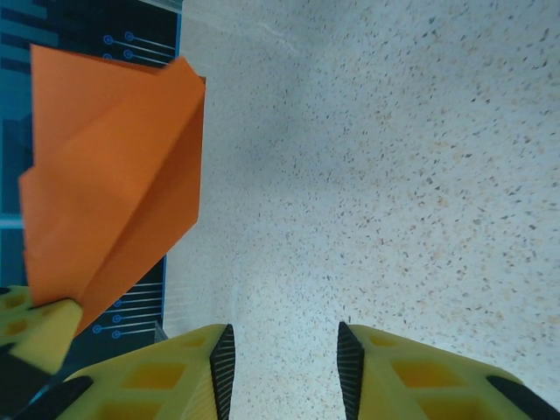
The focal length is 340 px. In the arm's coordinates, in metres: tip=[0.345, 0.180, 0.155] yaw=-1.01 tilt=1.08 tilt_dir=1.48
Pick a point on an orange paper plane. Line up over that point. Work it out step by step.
Orange paper plane: pixel (109, 192)
Spot straight below the gripper: (525, 296)
Error right in the picture ~ -0.119 m
Error up in the picture ~ 0.056 m
Picture right, in the arm's axes = (cos(yaw), sin(yaw)) = (cos(-1.01), sin(-1.01)) = (0.532, -0.847)
Picture up, in the arm's axes = (-sin(yaw), cos(yaw)) = (0.847, 0.532)
Move = error right * picture right + error up * picture up = -0.119 * (0.532, -0.847) + 0.056 * (0.847, 0.532) = (-0.016, 0.131) m
Target = tip + move = (0.345, 0.180) + (-0.016, 0.131) = (0.329, 0.311) m
Length of the move = sqrt((-0.016)**2 + 0.131**2) = 0.132 m
Lined up to begin with (within 0.02 m)? 0.132 >= 0.02, so no
